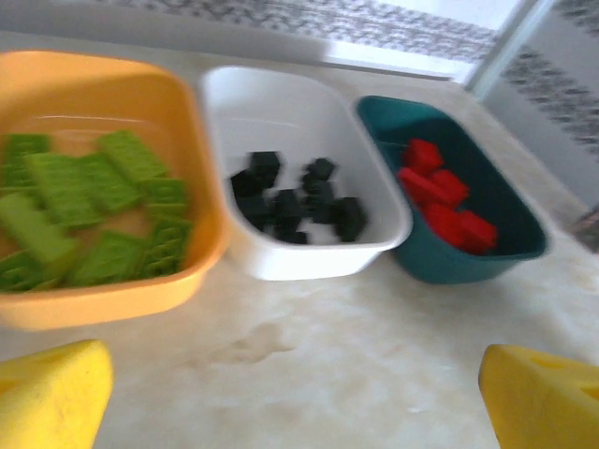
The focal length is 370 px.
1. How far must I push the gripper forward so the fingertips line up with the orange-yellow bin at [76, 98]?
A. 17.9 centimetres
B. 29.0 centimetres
B. 29.0 centimetres
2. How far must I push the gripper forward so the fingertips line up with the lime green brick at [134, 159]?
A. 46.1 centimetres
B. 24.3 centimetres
B. 24.3 centimetres
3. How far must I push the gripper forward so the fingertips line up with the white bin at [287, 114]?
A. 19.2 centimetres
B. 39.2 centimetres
B. 39.2 centimetres
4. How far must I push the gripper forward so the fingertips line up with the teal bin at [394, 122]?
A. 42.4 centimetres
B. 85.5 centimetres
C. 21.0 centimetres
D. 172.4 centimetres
A. 42.4 centimetres
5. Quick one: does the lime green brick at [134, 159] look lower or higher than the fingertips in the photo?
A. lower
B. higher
B. higher
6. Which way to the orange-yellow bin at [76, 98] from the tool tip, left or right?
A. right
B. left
B. left
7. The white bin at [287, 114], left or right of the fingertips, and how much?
left by 1.0 centimetres
